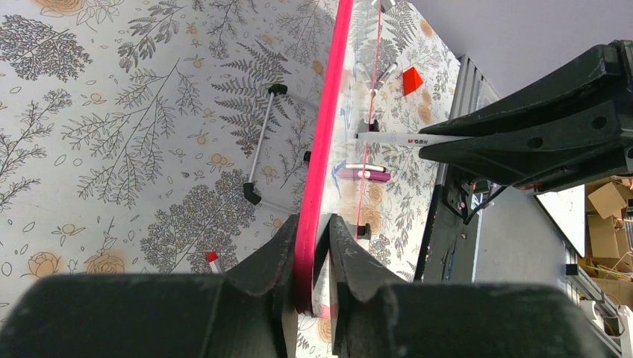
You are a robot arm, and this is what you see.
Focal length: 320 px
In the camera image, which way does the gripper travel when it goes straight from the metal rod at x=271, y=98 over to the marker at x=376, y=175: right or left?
right
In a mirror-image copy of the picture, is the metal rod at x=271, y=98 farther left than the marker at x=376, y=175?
no
